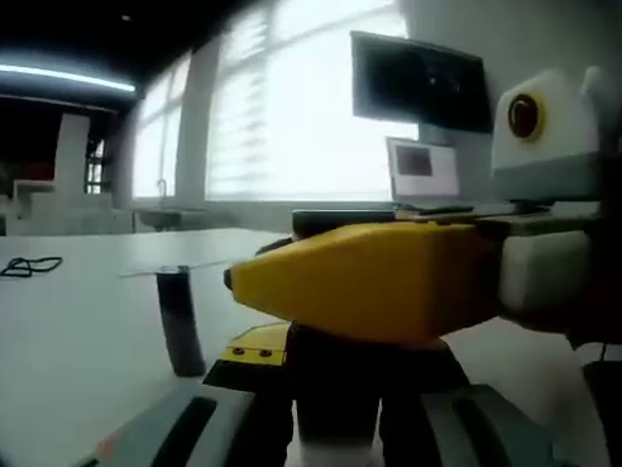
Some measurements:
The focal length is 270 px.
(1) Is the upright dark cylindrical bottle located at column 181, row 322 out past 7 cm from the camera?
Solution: Yes
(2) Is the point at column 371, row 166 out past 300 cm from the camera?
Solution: No
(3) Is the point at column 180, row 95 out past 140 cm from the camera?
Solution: Yes
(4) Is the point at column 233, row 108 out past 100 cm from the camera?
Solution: Yes
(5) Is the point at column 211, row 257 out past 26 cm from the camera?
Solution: Yes
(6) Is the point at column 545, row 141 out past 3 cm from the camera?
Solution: Yes
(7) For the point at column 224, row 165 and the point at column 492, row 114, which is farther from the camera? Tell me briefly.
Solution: My answer is the point at column 224, row 165.
